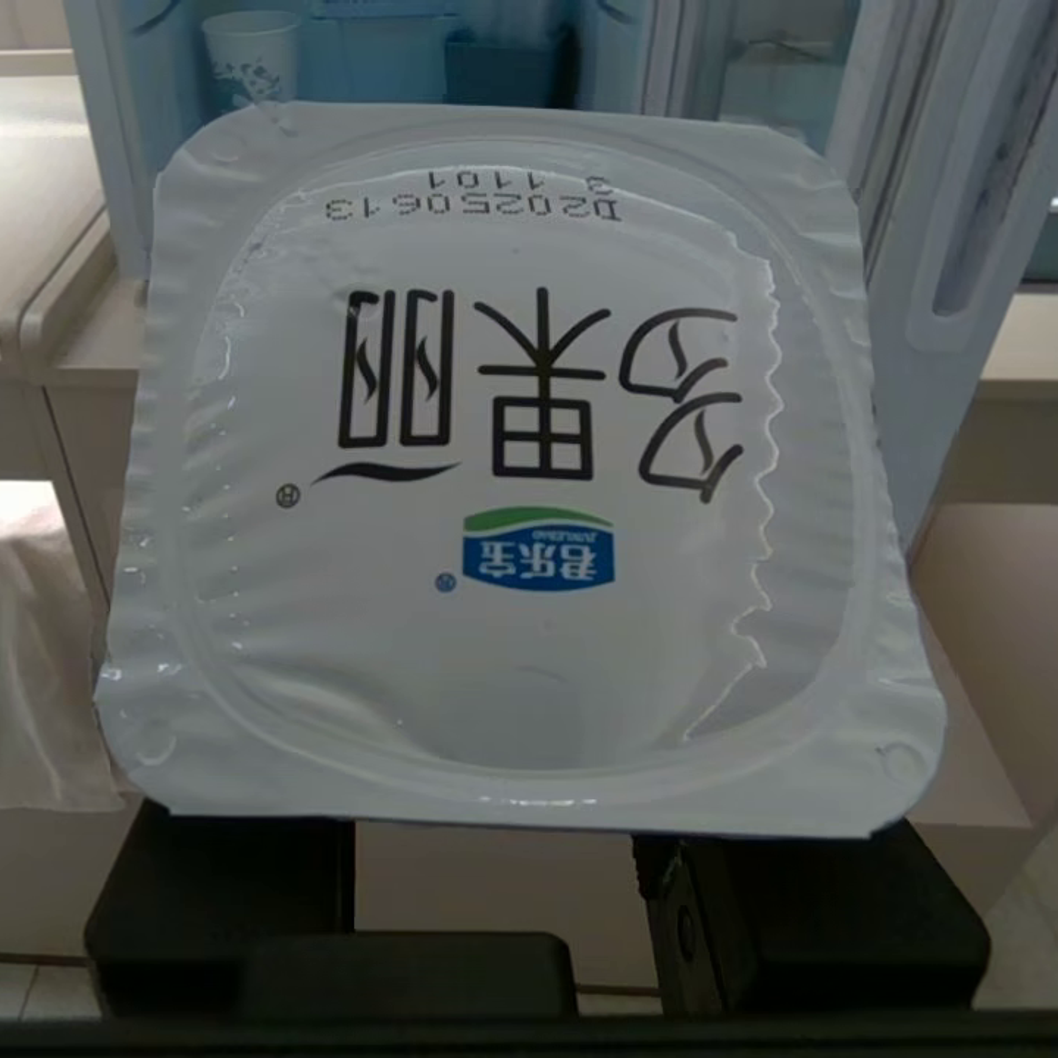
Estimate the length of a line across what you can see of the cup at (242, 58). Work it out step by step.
True span ≈ 6.4 cm
Edges: (210, 65), (295, 49)
Span in pixels = √((295 − 210)² + (65 − 49)²) = 86 px
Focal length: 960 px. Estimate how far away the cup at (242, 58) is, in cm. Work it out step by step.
Distance from the camera = focal length × true span / span in pixels = 960 × 6.4 / 86 = 71.4 cm
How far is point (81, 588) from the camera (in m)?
0.928
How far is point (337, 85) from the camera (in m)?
0.794
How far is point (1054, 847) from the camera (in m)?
1.308
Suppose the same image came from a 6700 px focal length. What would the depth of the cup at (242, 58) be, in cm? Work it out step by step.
Distance from the camera = focal length × true span / span in pixels = 6700 × 6.4 / 86 = 498.6 cm
